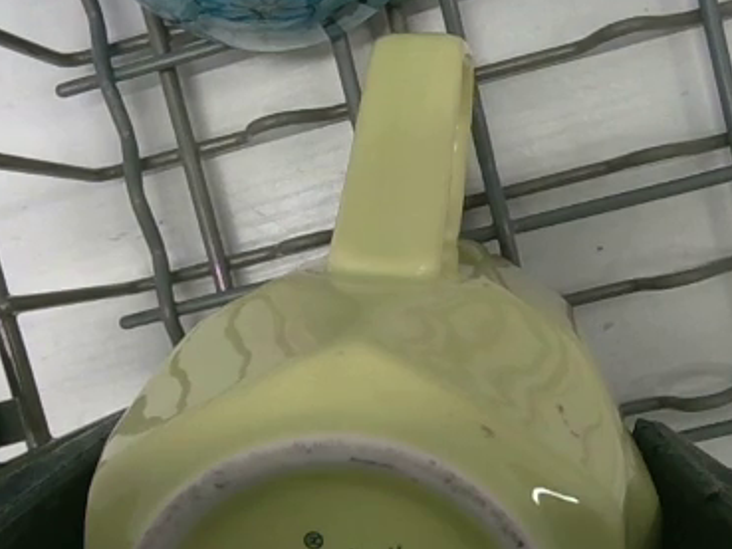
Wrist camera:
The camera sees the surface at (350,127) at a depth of 213 mm.
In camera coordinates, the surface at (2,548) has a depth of 94 mm.
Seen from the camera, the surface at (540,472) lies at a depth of 83 mm.
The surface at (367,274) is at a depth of 110 mm.
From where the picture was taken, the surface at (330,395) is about 86 mm away.
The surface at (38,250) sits 228 mm from the camera.
